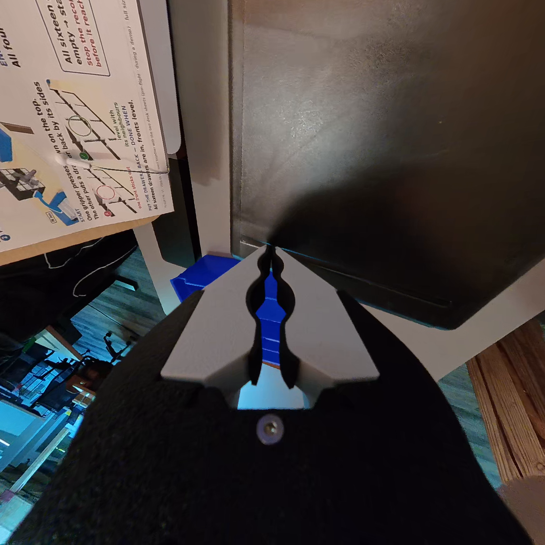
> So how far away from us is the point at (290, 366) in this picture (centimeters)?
7.4 cm
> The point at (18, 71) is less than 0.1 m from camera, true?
No
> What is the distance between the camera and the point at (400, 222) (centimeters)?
11.4 cm
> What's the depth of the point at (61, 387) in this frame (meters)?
2.900 m
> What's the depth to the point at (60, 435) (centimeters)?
433.4 cm
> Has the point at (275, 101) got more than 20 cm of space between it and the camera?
No
